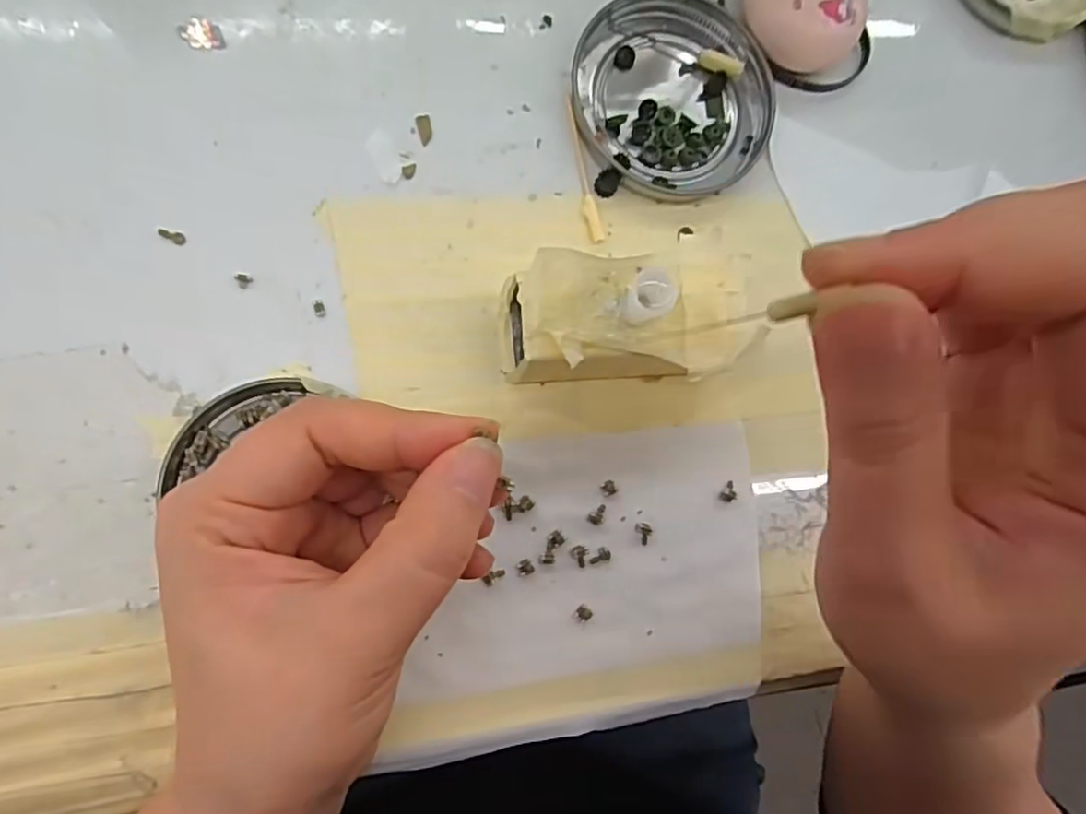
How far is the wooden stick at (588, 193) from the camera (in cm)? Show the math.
Endpoints: (567, 100), (603, 243)
Real size: about 5.6 cm
Size in pixels = sqrt((603 - 567)^2 + (243 - 100)^2) = 147 px
Focal length: about 650 px
Distance from the camera = focal length * real size / size in pixels = 650 * 5.6 / 147 = 24.8 cm
